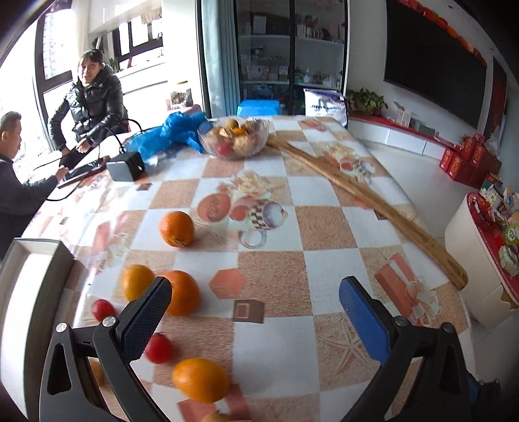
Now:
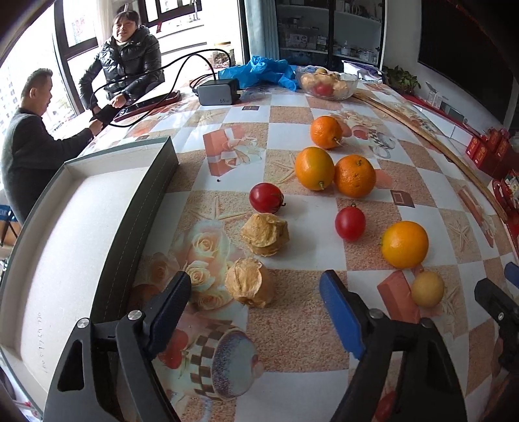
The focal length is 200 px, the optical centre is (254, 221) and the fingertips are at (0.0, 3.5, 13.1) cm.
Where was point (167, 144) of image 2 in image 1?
[59, 247]
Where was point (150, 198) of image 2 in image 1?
[49, 296]
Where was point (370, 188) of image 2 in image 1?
[194, 305]
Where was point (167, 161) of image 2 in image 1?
[58, 264]
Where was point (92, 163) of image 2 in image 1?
[28, 244]
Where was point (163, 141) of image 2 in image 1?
[57, 243]
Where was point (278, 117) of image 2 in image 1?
[158, 200]
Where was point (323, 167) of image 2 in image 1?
[137, 284]
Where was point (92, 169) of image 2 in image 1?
[30, 248]
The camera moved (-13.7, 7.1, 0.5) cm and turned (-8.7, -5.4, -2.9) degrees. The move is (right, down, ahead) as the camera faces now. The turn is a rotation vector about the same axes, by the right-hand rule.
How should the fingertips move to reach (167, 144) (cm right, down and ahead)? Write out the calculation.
Match in image 1: (59, 247)
Lens distortion: too large to triangulate
Depth by eye ~ 16.9 cm
Right of the camera ~ -8.4 cm
Down from the camera ~ -7.4 cm
Offset = (right, down, depth) - fingertips = (-8.4, -7.4, 16.9) - (0.0, 3.5, 13.1) = (-8.4, -10.9, 3.8) cm
Between the fingers? no
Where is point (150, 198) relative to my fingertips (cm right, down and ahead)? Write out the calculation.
Match in image 1: (49, 296)
Lens distortion: too large to triangulate
Depth by eye ~ 14.8 cm
Right of the camera ~ -8.6 cm
Down from the camera ~ -1.9 cm
Offset = (right, down, depth) - fingertips = (-8.6, -1.9, 14.8) - (0.0, 3.5, 13.1) = (-8.6, -5.4, 1.7) cm
Between the fingers? no
